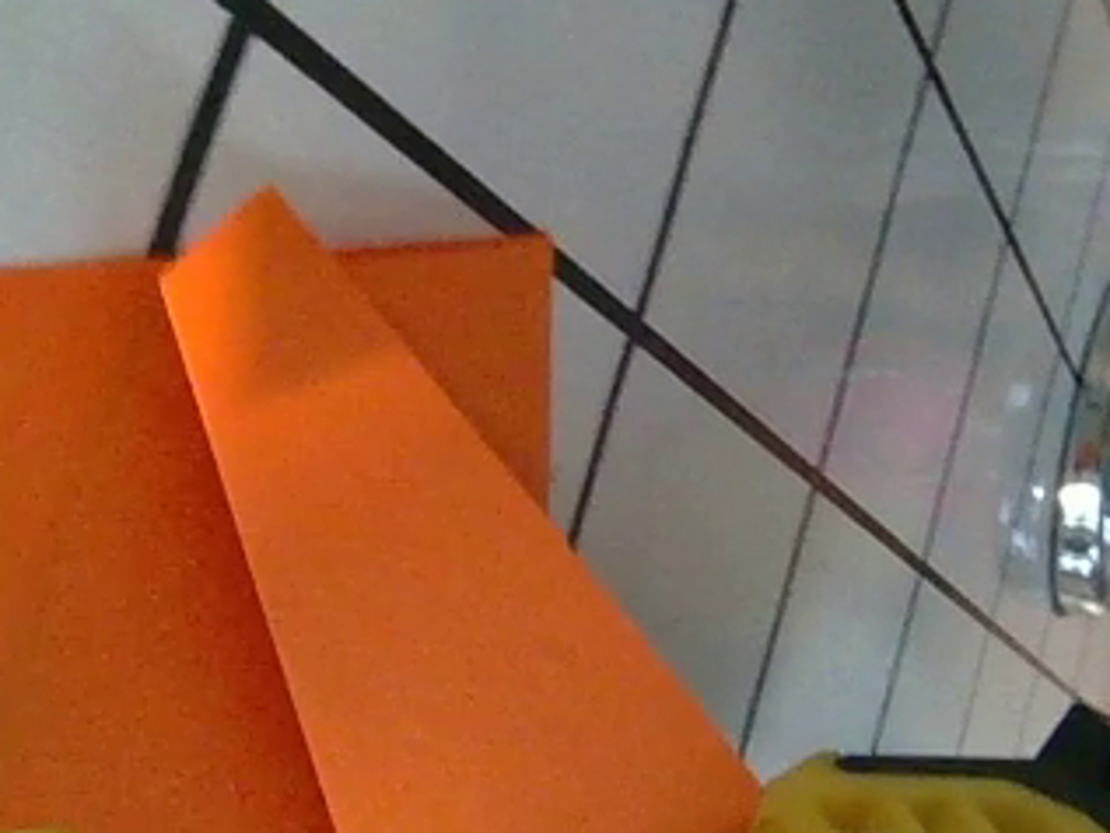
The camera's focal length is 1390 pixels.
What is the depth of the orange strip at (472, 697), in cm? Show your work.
True size ~ 4.0 cm
Edge pixels: (312, 751), (641, 641)
Apparent size = sqrt((641 - 312)**2 + (751 - 641)**2) = 347 px
Depth = focal length * true size / apparent size = 1390 * 4.0 / 347 = 16.0 cm
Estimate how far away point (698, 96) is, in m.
0.227
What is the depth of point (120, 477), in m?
0.137
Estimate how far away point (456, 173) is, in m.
0.176
